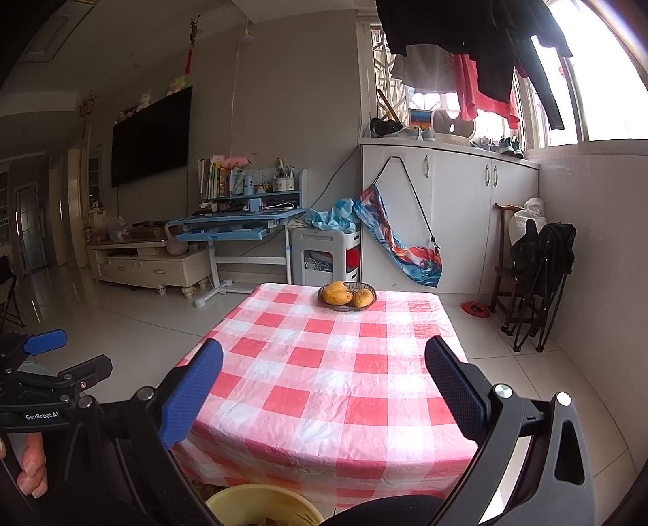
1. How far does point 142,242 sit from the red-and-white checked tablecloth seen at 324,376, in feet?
6.3
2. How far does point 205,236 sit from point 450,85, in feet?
5.5
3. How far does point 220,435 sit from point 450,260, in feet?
4.8
